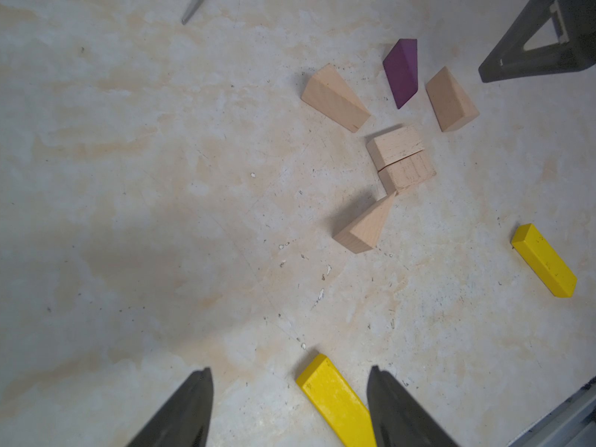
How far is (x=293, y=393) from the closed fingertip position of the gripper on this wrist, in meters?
0.116

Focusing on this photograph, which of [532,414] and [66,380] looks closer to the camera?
[66,380]

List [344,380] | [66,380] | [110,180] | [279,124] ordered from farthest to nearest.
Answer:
[279,124] → [344,380] → [110,180] → [66,380]

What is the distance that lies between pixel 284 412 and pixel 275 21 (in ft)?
1.082

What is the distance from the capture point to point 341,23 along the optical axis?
0.287 meters

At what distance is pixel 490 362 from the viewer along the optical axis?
265mm

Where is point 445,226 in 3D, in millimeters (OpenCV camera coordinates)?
(156, 3, 281)

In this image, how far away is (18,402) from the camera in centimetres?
13.0

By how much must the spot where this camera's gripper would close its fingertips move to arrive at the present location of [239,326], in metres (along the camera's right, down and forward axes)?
(-0.037, 0.020, 0.090)

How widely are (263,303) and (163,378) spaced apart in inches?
3.22

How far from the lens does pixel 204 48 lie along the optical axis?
22.0cm

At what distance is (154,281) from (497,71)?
12.70 inches

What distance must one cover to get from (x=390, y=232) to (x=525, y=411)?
0.732 ft

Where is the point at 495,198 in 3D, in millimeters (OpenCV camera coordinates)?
(235, -27, 320)

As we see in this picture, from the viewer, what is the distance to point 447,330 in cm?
25.3

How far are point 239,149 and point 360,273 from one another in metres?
0.148

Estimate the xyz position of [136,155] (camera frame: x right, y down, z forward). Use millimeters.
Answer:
(-122, -48, 181)

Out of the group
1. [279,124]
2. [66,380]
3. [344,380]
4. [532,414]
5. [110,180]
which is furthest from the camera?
[532,414]

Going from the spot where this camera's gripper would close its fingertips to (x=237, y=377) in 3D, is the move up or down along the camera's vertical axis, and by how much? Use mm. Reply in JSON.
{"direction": "down", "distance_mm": 51}

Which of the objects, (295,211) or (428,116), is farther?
(428,116)

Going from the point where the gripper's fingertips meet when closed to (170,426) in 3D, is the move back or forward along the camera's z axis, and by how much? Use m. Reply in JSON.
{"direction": "back", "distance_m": 0.033}

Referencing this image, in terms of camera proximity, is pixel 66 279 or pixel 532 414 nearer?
pixel 66 279

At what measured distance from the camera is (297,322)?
0.200 meters

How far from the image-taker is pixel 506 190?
33.1 cm

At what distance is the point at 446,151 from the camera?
306mm

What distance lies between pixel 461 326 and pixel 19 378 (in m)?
0.351

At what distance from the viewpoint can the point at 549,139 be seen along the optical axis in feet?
1.283
